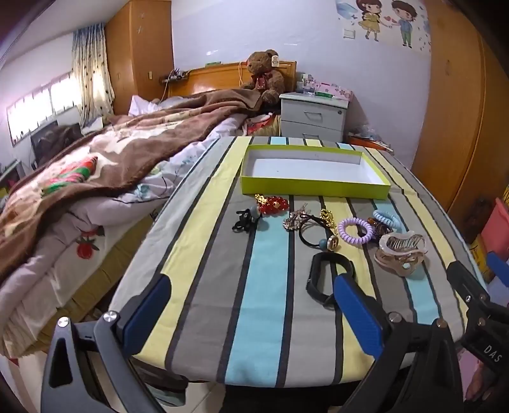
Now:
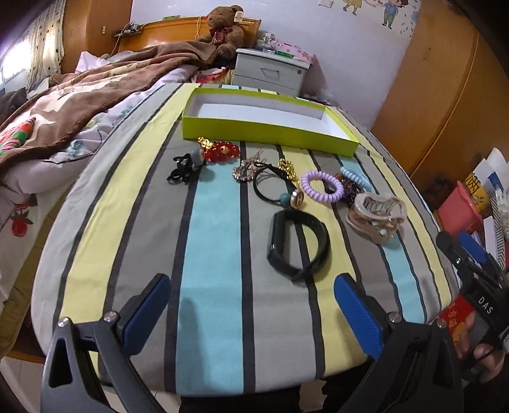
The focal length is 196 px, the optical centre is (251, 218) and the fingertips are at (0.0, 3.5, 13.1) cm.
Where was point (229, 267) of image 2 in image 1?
[277, 295]
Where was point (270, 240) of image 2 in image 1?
[308, 275]
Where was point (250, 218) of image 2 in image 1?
[295, 259]
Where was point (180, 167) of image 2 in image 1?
[242, 219]
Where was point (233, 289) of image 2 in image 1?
[278, 310]
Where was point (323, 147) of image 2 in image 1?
[359, 194]
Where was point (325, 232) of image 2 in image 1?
[352, 268]
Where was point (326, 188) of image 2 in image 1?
[359, 231]
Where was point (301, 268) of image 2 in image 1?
[329, 295]
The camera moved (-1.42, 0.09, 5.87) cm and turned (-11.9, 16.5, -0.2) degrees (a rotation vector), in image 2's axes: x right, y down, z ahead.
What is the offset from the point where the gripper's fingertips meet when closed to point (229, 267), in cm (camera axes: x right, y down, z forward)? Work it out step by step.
Match in image 1: (277, 295)
Lens distortion: too large to triangulate
Depth ≈ 14.7 cm
Right of the camera = (x - centre x) × depth / focal length = (229 - 251) × 14.7 / 196 = -1.6 cm
Down from the camera = (y - centre y) × depth / focal length = (267 - 218) × 14.7 / 196 = 3.7 cm
Offset = (right, down, depth) - fingertips = (-1.6, 3.7, 14.7) - (0.0, 3.5, 13.1) = (-1.6, 0.2, 1.6) cm
Between the fingers? no
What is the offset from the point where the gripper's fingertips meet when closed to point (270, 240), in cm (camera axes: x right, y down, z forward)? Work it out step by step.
Match in image 1: (308, 275)
Lens distortion: too large to triangulate
Depth ≈ 15.9 cm
Right of the camera = (x - centre x) × depth / focal length = (270 - 251) × 15.9 / 196 = 1.5 cm
Down from the camera = (y - centre y) × depth / focal length = (240 - 218) × 15.9 / 196 = 1.8 cm
Offset = (right, down, depth) - fingertips = (1.5, 1.8, 15.9) - (0.0, 3.5, 13.1) = (1.5, -1.7, 2.8) cm
Between the fingers? no
